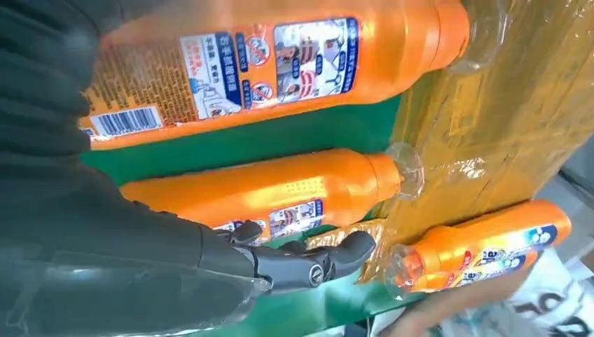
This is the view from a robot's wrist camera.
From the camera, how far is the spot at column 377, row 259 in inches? about 21.9 inches
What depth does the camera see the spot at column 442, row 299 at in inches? about 28.8 inches
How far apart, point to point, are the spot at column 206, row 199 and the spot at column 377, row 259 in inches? about 15.8 inches
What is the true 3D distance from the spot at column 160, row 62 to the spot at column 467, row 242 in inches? about 19.5 inches
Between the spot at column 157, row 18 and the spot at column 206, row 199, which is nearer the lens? the spot at column 157, row 18
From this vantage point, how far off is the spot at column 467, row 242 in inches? about 18.7 inches
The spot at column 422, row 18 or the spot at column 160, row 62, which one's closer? the spot at column 160, row 62
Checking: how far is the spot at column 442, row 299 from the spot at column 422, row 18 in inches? about 28.9 inches
